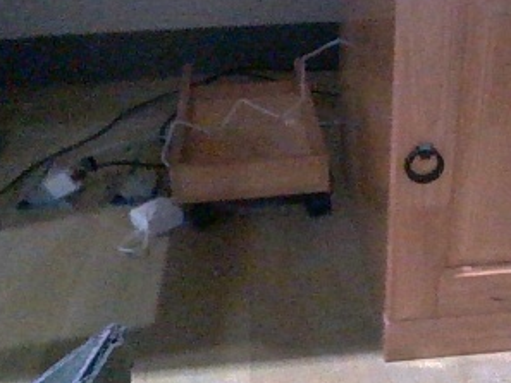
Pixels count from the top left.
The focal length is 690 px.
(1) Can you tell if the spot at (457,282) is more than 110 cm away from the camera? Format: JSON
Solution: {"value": false}
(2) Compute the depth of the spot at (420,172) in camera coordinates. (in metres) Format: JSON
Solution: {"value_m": 0.715}
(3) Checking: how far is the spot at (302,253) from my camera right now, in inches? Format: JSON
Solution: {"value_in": 41.9}
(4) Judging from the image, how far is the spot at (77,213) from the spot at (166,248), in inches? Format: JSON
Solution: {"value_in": 8.1}
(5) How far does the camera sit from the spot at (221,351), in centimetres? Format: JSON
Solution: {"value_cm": 90.3}
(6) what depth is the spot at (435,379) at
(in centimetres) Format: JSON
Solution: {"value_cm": 81.9}
